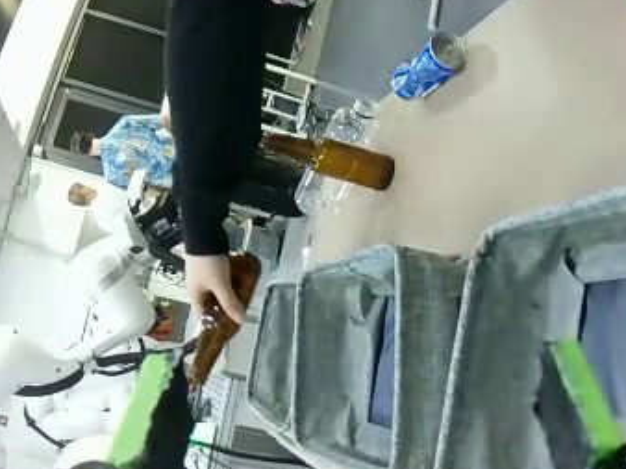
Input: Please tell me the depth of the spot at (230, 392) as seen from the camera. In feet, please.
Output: Approximately 8.2 ft
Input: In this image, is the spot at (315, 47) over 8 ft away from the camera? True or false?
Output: True
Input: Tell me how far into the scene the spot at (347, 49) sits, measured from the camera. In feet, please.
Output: Approximately 16.6 ft
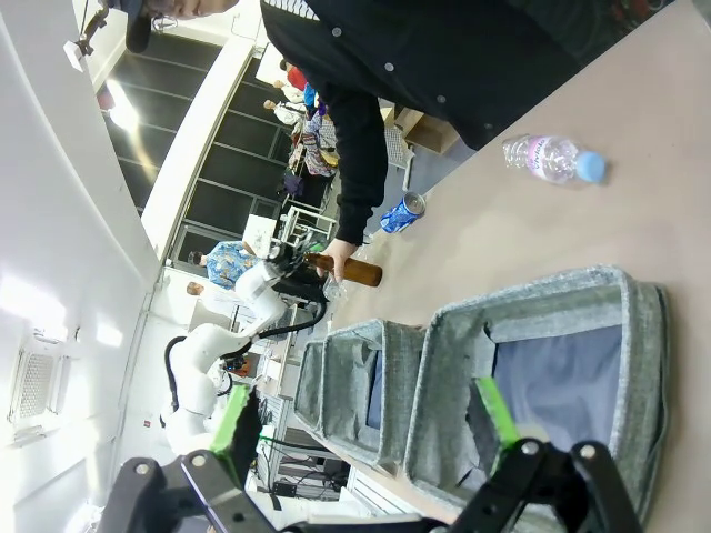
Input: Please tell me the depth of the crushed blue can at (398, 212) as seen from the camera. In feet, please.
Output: Approximately 2.8 ft
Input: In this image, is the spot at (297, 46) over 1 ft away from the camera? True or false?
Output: True
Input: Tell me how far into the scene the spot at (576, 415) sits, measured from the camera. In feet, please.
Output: Approximately 1.1 ft
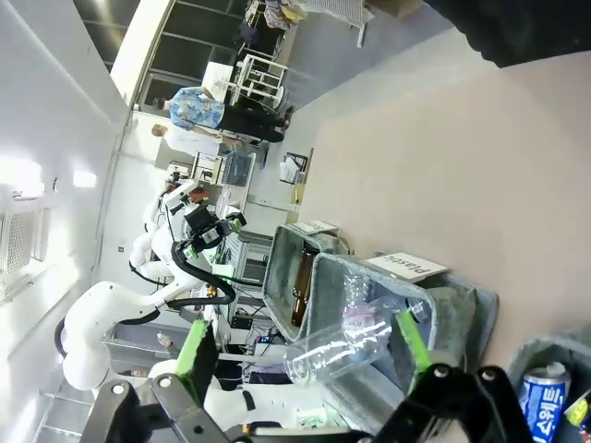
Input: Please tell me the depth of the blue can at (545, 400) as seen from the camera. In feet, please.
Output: Approximately 0.7 ft
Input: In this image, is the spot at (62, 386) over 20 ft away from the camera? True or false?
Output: False
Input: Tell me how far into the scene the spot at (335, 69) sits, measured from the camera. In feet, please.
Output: Approximately 10.5 ft
